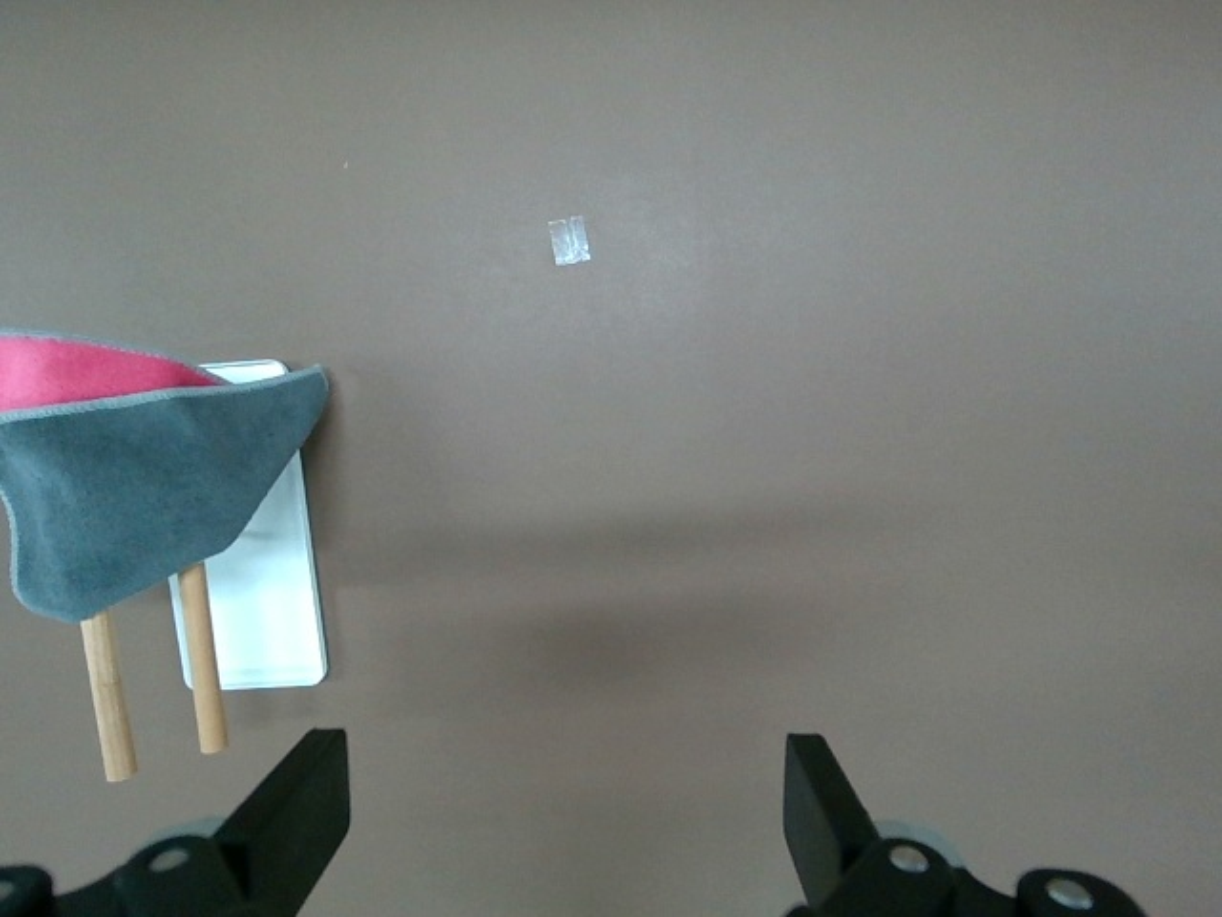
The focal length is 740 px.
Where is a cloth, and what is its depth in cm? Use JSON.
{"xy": [136, 503], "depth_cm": 38.8}
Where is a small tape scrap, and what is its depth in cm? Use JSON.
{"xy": [568, 241], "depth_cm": 50.8}
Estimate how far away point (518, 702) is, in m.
0.553
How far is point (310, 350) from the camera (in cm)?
52.2
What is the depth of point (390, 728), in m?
0.559
